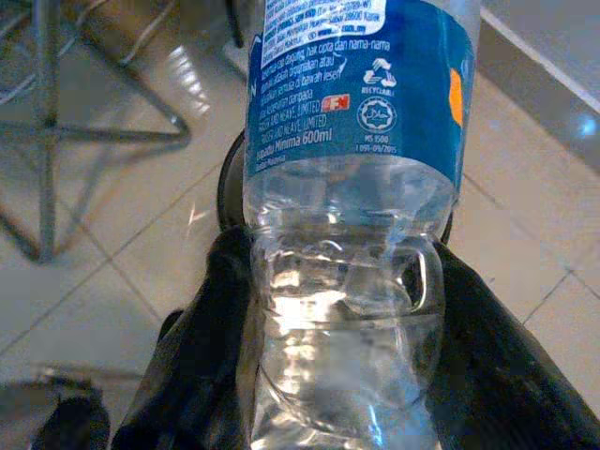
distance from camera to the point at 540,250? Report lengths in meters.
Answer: 0.65
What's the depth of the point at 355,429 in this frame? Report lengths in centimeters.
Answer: 8
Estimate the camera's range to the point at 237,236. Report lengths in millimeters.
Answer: 83
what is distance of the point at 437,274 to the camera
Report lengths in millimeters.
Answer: 74
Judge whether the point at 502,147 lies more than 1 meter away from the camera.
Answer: no
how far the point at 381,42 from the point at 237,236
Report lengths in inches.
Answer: 2
